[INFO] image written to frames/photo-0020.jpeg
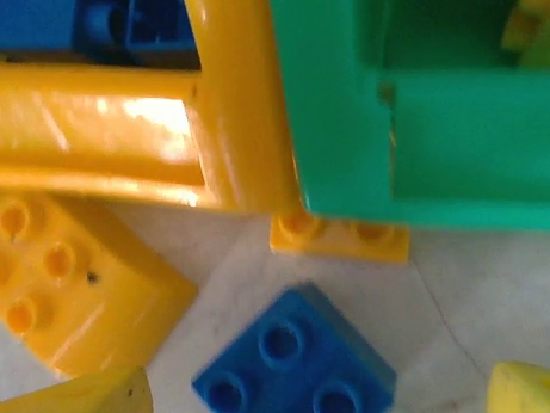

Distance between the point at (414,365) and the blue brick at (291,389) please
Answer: 32 mm.
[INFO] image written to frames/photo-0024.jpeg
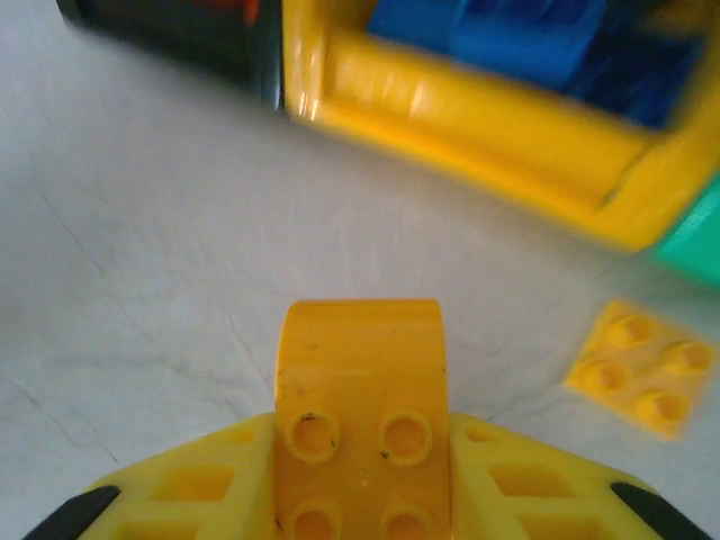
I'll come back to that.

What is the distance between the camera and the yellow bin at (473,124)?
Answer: 124 mm.
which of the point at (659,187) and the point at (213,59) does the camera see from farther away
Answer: The point at (213,59).
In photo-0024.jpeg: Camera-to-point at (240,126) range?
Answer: 196 mm.
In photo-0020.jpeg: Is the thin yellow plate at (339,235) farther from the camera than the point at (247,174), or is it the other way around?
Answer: The thin yellow plate at (339,235).
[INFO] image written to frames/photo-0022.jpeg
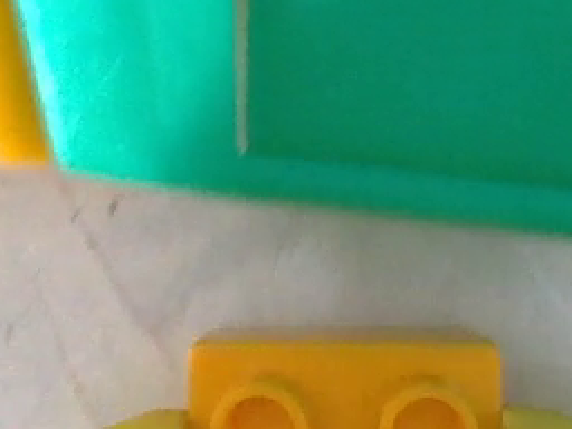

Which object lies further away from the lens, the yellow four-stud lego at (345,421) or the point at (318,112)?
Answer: The yellow four-stud lego at (345,421).
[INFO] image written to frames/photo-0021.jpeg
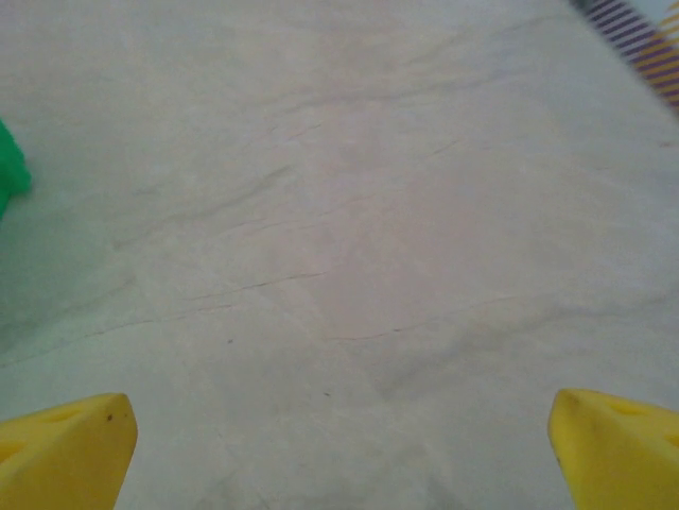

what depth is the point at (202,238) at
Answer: 197 mm.
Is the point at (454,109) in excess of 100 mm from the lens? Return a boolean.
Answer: True
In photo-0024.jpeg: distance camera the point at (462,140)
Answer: 128 mm.
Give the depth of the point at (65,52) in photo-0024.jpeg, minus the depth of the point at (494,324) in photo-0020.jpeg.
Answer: 130 mm.
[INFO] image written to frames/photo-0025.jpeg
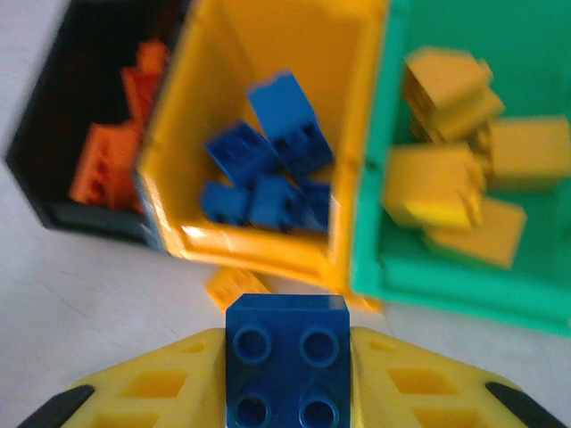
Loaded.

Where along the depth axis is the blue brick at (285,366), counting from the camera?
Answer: 83 mm.
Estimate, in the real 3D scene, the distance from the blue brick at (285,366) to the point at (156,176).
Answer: 145 mm.
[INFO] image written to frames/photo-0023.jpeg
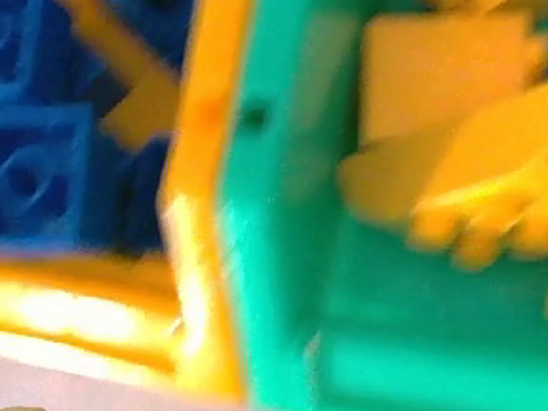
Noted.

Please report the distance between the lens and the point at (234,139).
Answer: 138 mm.
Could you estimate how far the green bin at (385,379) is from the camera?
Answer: 159 mm.
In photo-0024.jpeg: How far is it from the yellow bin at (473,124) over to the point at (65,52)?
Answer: 228 mm.
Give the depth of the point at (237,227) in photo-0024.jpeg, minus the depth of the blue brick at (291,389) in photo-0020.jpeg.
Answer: 94 mm.
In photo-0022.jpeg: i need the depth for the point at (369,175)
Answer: 65 mm.
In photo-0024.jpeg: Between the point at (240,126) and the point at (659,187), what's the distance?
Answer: 160 mm.
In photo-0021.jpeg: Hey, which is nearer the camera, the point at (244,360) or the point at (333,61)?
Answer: The point at (244,360).
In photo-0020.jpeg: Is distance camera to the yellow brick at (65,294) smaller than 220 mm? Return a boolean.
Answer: True
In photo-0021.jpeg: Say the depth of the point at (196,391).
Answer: 156 mm.
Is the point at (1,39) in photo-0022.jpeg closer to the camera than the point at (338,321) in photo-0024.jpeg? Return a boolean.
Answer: True
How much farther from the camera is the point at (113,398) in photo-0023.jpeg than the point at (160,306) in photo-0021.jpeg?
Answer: 46 mm.
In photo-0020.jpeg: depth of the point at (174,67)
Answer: 105 mm.
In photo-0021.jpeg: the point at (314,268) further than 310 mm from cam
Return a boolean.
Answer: False
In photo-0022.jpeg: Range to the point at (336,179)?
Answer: 65 mm.
